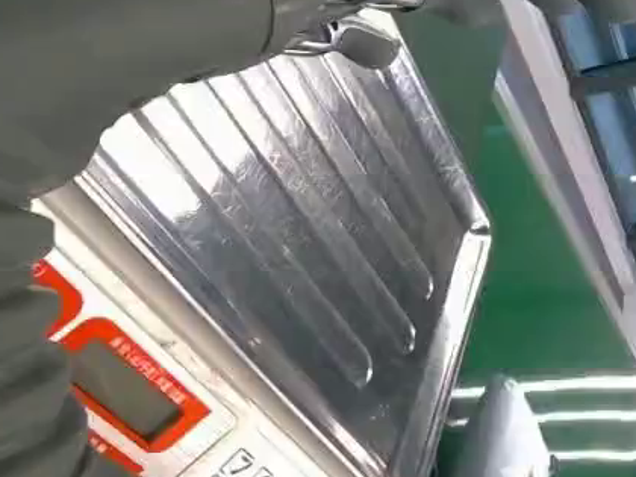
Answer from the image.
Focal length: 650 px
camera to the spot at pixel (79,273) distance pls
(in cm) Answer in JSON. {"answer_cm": 22.6}
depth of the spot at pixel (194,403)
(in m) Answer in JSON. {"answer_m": 0.262}
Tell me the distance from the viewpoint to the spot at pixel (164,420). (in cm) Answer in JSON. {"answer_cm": 25.4}
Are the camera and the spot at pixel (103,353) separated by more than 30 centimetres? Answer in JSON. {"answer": false}
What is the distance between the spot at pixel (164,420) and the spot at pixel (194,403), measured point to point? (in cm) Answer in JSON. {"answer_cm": 1.3}
